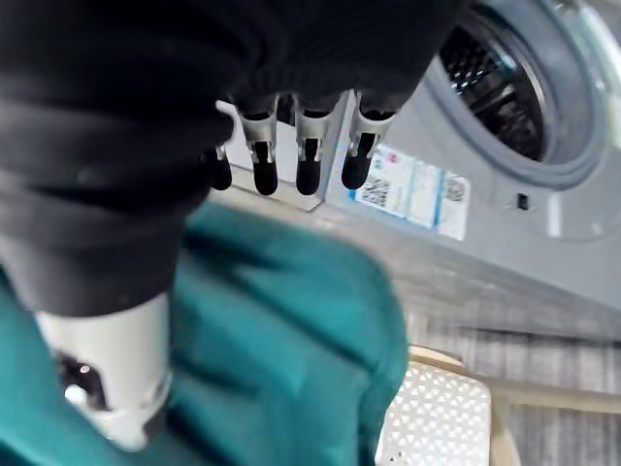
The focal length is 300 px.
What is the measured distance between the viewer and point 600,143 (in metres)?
0.420

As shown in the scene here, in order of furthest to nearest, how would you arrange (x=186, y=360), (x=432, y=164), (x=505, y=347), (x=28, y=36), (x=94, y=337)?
(x=505, y=347) > (x=432, y=164) > (x=186, y=360) > (x=94, y=337) > (x=28, y=36)

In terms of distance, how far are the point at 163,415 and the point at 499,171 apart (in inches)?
14.88

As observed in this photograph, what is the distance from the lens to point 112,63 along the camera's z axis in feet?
0.143

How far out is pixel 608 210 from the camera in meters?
0.377

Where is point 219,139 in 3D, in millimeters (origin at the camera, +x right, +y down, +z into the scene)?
(-18, -24, 64)

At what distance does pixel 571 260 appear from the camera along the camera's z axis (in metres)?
0.342

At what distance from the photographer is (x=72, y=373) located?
69 mm

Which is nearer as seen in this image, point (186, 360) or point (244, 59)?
point (244, 59)

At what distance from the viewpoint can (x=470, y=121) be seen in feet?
1.071

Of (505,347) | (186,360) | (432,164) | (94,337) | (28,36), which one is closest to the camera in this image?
(28,36)

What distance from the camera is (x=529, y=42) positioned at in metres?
0.515

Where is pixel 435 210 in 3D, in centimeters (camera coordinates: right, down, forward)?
(12.7, -3.9, 29.4)

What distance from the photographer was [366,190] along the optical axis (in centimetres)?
27.4

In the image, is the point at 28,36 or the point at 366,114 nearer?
the point at 28,36

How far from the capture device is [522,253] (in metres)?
0.322

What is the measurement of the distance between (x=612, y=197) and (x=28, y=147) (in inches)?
21.95

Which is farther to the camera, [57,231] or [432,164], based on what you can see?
[432,164]

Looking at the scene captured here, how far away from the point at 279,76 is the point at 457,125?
319 millimetres

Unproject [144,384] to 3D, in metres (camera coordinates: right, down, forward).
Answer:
(-0.041, 0.034, 0.078)

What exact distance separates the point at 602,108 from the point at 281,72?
62.4 cm

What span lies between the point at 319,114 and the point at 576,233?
0.372m

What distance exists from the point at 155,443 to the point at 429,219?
0.885 feet
